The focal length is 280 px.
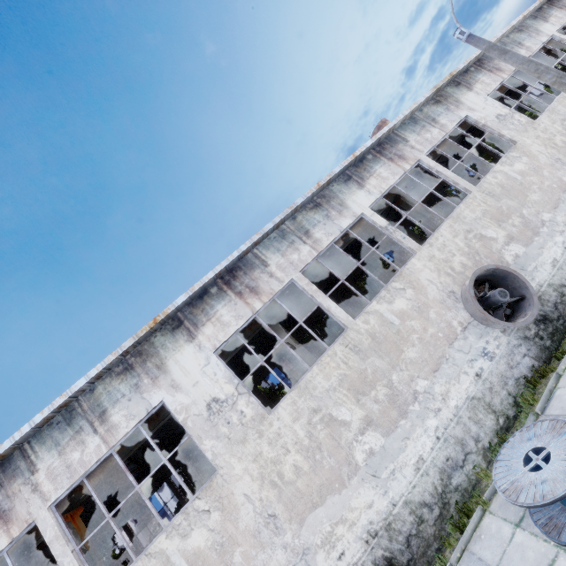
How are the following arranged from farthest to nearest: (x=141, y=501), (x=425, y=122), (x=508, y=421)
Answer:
(x=141, y=501) > (x=425, y=122) > (x=508, y=421)

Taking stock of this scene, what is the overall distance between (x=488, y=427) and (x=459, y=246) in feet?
20.5

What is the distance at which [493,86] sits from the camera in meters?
14.7

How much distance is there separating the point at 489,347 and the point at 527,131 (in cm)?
1118

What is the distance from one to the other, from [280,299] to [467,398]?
7721 millimetres

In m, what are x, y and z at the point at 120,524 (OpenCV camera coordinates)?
(-12.57, 18.74, 21.92)

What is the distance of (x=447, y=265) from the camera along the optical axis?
10.5m

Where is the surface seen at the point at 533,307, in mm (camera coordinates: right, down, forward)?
(8174, 793, 9227)

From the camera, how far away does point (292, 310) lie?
25.3m

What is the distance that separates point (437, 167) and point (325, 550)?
14180 millimetres

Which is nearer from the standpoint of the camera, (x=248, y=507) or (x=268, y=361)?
(x=248, y=507)

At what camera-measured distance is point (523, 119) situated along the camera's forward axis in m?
13.7

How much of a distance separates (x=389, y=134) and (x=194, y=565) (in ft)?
55.4

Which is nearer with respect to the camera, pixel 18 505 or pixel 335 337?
pixel 18 505

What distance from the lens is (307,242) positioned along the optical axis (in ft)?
35.6

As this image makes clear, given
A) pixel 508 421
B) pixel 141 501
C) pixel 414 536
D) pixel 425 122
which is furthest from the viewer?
pixel 141 501

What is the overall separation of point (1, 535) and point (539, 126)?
81.4ft

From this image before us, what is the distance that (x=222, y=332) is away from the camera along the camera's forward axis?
9.45 m

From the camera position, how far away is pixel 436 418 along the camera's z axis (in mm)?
8484

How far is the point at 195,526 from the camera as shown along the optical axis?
7.41 m

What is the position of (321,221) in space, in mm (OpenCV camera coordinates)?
(1527, -2440, 11234)

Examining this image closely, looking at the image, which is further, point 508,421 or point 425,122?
point 425,122

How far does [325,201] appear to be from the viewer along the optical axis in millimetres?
11633
